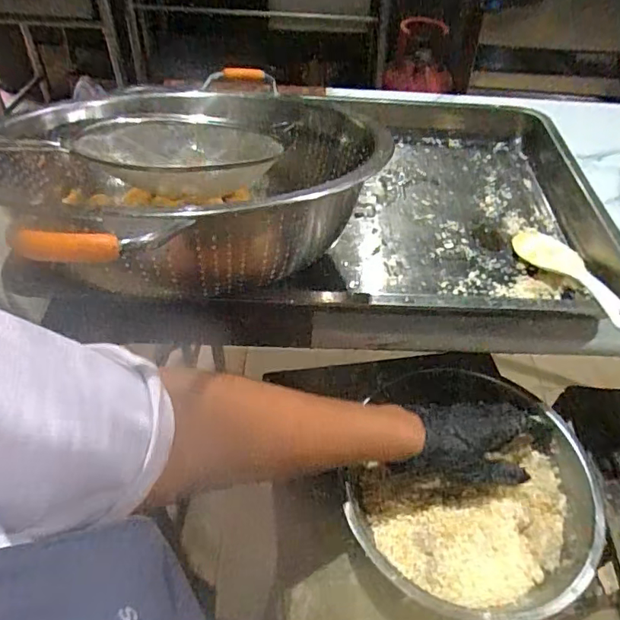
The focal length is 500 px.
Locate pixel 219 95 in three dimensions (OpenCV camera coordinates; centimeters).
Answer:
(-10.8, -26.0, 61.1)

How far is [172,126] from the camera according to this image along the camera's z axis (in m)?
0.592

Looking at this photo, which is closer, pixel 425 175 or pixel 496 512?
pixel 496 512

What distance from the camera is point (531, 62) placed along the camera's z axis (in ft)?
6.681

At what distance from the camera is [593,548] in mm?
425

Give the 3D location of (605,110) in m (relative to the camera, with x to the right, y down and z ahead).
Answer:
(0.536, -0.362, 0.872)

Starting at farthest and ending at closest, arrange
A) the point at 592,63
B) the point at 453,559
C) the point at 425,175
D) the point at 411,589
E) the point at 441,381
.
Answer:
the point at 592,63
the point at 425,175
the point at 441,381
the point at 453,559
the point at 411,589

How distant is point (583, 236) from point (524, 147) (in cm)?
18.5

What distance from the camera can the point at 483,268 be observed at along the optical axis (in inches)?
20.92

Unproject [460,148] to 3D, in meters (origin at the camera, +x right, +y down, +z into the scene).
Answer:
(0.214, -0.229, 0.697)

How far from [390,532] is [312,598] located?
3.53 inches

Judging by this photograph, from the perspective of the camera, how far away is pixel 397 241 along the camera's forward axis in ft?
1.841

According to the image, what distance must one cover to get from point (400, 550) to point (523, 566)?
0.367ft

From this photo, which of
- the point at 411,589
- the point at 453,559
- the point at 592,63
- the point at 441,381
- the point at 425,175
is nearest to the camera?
the point at 411,589

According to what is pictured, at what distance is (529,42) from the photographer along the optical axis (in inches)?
78.32

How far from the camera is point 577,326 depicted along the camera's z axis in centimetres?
47.2

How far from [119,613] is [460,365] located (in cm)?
44.6

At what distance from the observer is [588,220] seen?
1.927 feet

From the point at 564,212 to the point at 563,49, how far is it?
183.7 cm

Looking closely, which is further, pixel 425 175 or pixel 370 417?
pixel 425 175

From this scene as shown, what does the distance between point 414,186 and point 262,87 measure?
225 mm

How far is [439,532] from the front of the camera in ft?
1.497

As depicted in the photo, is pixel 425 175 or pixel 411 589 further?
pixel 425 175
